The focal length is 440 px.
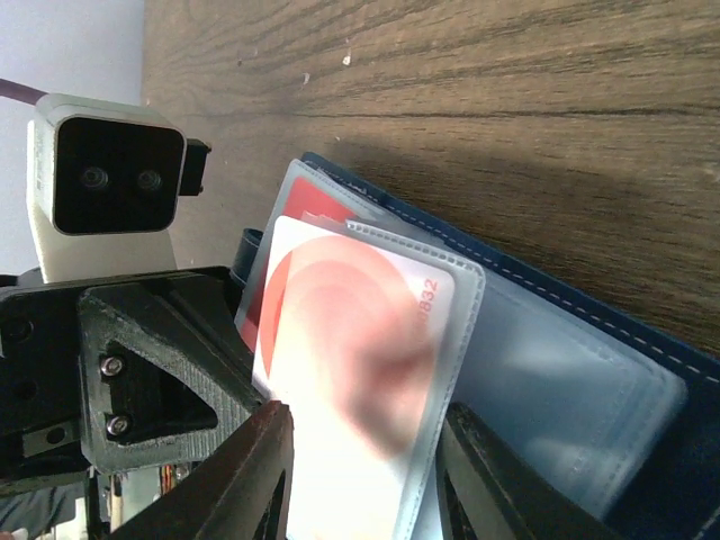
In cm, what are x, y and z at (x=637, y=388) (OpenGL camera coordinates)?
(5.0, -2.1, -7.8)

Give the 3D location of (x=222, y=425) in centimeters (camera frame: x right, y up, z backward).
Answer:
(-3.9, -4.4, -12.4)

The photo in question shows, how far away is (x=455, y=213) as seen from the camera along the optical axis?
0.13m

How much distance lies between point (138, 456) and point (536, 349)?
0.13 meters

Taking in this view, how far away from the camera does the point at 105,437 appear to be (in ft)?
0.49

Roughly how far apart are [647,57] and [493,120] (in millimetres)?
37

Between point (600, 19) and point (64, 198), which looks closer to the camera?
point (600, 19)

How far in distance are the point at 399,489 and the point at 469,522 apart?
1.7cm

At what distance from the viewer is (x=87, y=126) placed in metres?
0.14

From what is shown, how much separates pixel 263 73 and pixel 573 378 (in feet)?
0.73

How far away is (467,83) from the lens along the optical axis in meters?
0.12

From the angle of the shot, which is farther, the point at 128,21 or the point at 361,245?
the point at 128,21

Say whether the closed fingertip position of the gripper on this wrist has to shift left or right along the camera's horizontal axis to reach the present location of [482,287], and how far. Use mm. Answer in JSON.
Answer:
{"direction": "right", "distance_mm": 22}

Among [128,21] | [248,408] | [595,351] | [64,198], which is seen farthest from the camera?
[128,21]

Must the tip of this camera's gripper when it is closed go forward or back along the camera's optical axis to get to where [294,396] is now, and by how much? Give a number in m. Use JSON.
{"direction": "forward", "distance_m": 0.018}

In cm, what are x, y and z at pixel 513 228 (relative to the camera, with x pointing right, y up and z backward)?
(4.0, 1.1, -11.2)

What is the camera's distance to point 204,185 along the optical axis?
330mm

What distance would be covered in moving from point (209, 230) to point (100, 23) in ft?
1.43

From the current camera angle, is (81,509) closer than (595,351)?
No

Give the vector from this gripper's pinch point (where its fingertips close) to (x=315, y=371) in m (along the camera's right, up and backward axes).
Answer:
(-0.012, 0.010, -0.012)

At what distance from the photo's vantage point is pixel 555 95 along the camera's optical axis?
102mm

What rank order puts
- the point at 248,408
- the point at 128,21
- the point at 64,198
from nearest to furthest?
the point at 248,408
the point at 64,198
the point at 128,21

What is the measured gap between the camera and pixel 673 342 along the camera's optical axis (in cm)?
7.9

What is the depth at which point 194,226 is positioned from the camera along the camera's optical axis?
0.35 metres

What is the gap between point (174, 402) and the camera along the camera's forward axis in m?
0.16

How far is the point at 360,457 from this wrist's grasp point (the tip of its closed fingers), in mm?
8

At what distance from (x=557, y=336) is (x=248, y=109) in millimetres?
228
